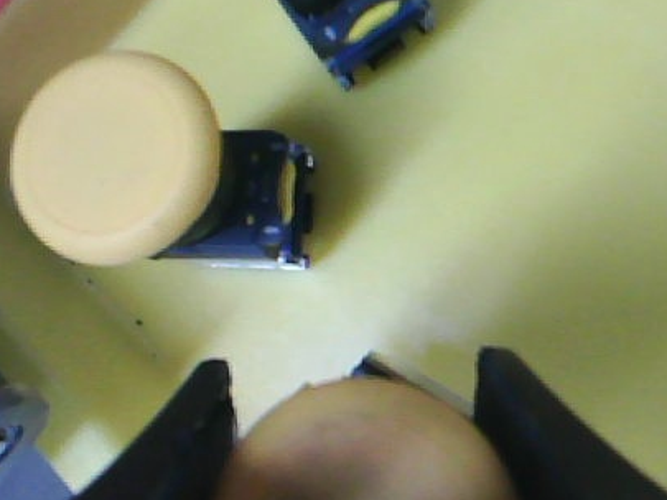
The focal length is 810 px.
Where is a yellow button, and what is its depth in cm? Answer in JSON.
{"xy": [117, 142], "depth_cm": 13.8}
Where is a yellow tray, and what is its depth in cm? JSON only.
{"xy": [611, 176], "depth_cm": 19.4}
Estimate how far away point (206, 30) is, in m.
0.226
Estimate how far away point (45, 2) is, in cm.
21.1
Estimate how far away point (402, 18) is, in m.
0.189
